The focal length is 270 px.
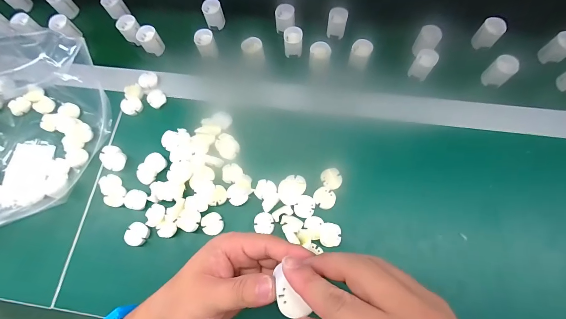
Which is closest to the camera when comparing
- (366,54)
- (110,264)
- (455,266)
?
(455,266)

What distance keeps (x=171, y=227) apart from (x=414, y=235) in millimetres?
297

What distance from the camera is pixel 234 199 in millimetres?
351

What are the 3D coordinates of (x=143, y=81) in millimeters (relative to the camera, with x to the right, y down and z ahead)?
(-211, -117, 414)

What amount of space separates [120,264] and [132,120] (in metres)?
0.198

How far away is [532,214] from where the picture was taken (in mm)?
339

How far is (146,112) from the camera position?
1.322ft

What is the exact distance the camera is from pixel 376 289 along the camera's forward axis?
0.530 feet

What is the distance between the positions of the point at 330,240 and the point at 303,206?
0.167 ft

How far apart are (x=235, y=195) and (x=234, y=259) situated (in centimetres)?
13.0

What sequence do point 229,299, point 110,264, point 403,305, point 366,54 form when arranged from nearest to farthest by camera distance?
point 403,305 < point 229,299 < point 110,264 < point 366,54

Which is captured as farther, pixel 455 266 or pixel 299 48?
pixel 299 48

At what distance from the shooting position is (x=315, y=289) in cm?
16.5

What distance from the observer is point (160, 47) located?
0.442 m

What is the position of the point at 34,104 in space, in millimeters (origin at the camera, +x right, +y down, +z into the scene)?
(-376, -83, 415)

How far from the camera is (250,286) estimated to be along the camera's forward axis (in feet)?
0.662

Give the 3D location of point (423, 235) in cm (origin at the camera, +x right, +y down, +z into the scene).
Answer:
(17.0, 9.1, 33.2)

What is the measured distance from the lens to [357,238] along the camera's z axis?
0.334 m

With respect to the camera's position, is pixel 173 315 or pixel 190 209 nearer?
pixel 173 315

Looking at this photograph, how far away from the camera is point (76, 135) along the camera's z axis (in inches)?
15.36

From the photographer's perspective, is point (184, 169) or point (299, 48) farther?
point (299, 48)

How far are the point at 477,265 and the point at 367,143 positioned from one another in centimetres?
21.6

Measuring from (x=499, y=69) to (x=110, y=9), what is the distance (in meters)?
0.603
